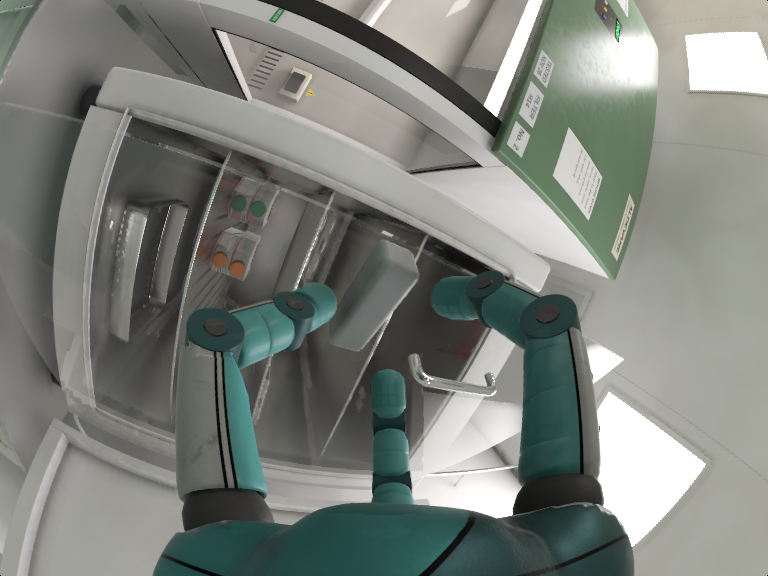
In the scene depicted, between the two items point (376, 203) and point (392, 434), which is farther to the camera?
point (376, 203)

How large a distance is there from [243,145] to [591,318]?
4.807 feet

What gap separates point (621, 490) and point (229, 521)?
1.39 m

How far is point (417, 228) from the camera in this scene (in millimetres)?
400

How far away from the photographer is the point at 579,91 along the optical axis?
1.656 feet

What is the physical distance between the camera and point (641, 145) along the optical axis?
27.59 inches

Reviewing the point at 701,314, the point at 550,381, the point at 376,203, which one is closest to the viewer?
the point at 550,381

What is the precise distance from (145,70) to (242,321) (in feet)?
2.08

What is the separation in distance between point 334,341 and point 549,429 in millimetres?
113

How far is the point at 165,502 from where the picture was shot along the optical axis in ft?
0.99

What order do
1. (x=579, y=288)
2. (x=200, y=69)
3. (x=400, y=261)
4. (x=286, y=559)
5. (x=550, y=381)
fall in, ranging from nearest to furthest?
(x=286, y=559), (x=550, y=381), (x=400, y=261), (x=200, y=69), (x=579, y=288)

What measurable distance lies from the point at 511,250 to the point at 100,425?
33.40 inches

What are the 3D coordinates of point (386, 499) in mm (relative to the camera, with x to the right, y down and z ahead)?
(1, 89, 99)

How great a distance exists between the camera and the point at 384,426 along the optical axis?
0.446ft

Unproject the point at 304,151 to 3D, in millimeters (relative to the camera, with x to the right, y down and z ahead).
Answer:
(-98, -168, 319)

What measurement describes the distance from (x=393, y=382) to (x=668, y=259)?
55.53 inches

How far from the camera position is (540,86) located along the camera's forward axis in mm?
460

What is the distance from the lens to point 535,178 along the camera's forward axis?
1.748 ft

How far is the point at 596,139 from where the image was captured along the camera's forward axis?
1.901ft

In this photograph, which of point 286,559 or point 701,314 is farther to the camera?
point 701,314

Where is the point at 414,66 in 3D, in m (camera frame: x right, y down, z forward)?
(0.052, -0.381, 0.393)

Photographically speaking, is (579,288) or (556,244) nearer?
(556,244)

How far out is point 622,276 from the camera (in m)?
1.02
